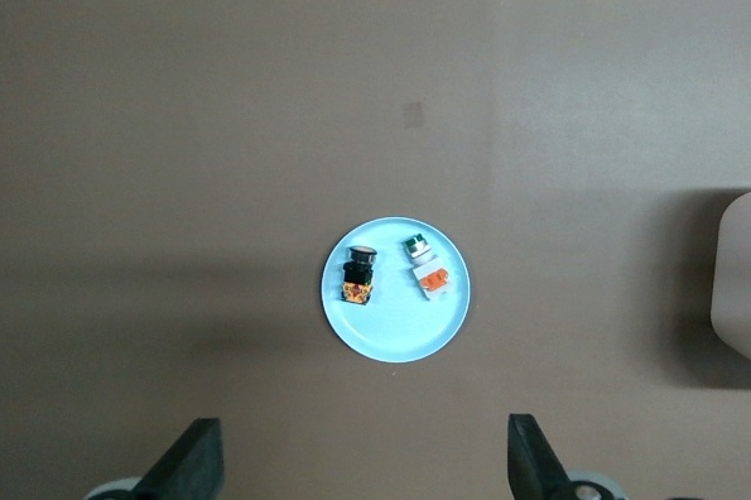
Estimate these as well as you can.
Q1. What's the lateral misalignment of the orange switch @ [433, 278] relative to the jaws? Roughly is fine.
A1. Right: 5 cm.

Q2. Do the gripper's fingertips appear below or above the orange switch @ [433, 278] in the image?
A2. Below.

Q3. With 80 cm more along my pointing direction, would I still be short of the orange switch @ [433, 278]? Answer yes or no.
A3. No.

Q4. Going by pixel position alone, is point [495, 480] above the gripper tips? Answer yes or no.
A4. No.

